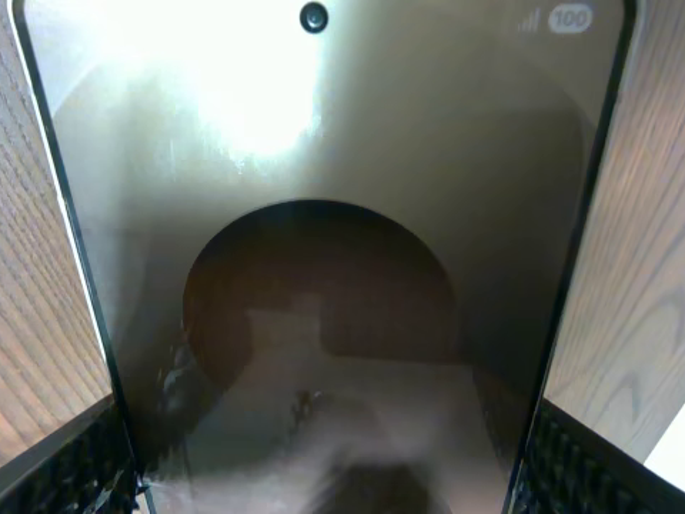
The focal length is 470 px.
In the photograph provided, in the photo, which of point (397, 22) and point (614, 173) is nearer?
point (397, 22)

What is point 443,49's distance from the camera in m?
0.064

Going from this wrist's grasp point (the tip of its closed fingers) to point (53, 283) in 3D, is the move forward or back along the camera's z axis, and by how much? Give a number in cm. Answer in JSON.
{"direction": "forward", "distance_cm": 9.3}

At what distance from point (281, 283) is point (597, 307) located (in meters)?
0.307

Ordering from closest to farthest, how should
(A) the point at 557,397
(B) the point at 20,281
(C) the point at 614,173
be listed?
1. (B) the point at 20,281
2. (C) the point at 614,173
3. (A) the point at 557,397

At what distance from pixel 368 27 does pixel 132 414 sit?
0.255ft

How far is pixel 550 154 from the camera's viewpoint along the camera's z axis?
0.069 m

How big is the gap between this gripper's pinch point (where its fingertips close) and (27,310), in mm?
163

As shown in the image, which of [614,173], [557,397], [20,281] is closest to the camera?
[20,281]

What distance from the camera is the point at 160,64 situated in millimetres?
65

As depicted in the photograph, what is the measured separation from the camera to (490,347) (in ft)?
0.271

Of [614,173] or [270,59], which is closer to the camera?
[270,59]

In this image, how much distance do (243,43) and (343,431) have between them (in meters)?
0.071

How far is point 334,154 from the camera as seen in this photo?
0.070m

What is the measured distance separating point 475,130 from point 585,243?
0.238 meters

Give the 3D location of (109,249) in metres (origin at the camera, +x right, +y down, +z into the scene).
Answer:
(-0.039, -0.001, 0.076)

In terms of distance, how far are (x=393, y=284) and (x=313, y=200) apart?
0.020 m

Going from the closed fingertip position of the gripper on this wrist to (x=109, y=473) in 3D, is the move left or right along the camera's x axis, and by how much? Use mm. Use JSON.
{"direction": "left", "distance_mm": 38}

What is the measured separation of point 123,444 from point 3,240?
5.17 inches

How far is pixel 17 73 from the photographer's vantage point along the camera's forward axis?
0.141m

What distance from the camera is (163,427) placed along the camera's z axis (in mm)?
92

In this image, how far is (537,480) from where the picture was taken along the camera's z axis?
8.3 cm

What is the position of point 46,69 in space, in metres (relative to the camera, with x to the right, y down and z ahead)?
(-0.043, -0.027, 0.066)

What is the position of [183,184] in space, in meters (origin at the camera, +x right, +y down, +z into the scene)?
(-0.025, -0.011, 0.072)

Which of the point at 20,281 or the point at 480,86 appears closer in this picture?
the point at 480,86

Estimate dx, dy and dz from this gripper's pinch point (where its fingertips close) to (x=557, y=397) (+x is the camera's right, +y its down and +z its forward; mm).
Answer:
(183, 85, 295)

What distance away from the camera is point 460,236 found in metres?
0.075
